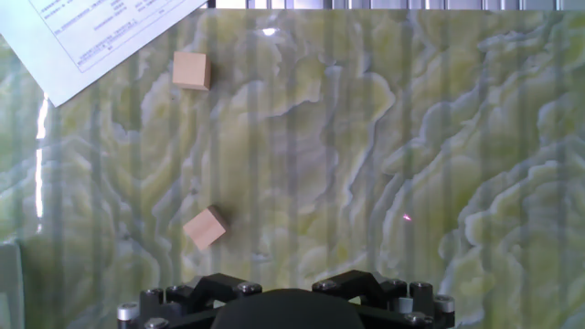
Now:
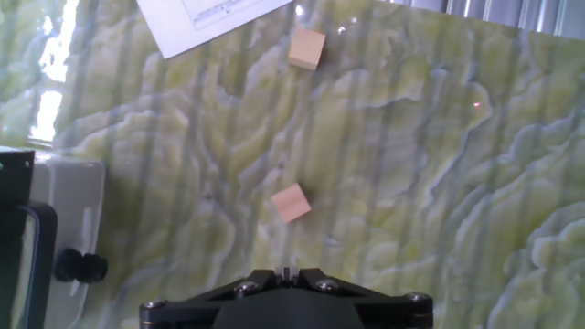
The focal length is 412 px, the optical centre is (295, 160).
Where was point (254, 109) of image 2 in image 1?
[156, 140]
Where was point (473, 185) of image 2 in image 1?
[389, 174]
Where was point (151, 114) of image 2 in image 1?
[53, 165]
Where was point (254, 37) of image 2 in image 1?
[141, 68]
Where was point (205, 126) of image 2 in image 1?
[109, 167]
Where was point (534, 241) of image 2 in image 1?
[465, 220]
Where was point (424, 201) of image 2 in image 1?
[344, 200]
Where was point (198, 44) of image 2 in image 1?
[87, 85]
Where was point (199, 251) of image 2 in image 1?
[127, 293]
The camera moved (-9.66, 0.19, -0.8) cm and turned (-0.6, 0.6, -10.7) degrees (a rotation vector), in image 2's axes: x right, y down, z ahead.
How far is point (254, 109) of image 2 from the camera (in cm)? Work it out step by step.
Same point in image 1: (156, 140)
Lens distortion: small
Corrected for the turn = (156, 140) rotated by (0.6, -0.6, 10.7) degrees = (158, 110)
Disparity in x = 158 − 254 = -96 px
Pixels from centre = 158 − 295 = -137 px
Depth = (focal length × move right − pixels from centre × move ahead) / disparity = (412 × (-9.66) − (-137) × (-0.8)) / (-96) = (-3979.92 − 109.6) / (-96) = -4089.52 / (-96) = 42.6 cm
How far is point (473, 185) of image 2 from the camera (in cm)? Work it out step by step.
Same point in image 1: (389, 174)
Lens distortion: small
Corrected for the turn = (389, 174) rotated by (0.6, -0.6, 10.7) degrees = (381, 186)
Disparity in x = 381 − 473 = -92 px
Pixels from centre = 381 − 295 = 86 px
Depth = (focal length × move right − pixels from centre × move ahead) / disparity = (412 × (-9.66) − 86 × (-0.8)) / (-92) = (-3979.92 − (-68.8)) / (-92) = -3911.12 / (-92) = 42.5 cm
